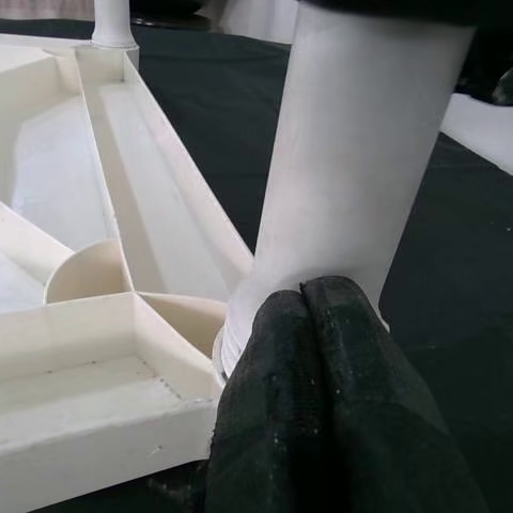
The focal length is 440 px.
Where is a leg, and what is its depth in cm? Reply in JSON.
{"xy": [358, 160], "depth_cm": 8.4}
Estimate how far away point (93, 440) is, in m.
0.111
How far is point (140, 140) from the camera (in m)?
0.307
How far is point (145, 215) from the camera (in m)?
0.230
